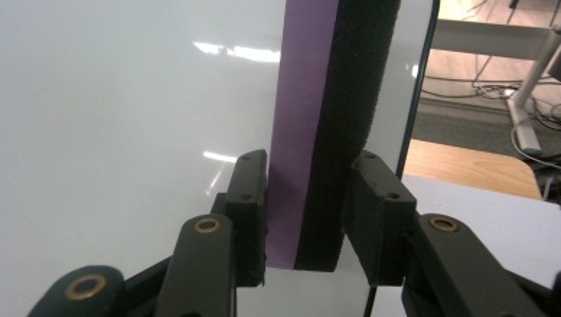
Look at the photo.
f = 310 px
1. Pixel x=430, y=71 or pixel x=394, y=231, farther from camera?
pixel x=430, y=71
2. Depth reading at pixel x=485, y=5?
222.3cm
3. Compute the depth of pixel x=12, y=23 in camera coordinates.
22.3cm
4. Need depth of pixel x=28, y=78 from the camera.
22.1cm
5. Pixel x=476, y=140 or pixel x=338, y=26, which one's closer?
pixel x=338, y=26
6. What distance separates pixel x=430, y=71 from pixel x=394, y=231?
211.6cm
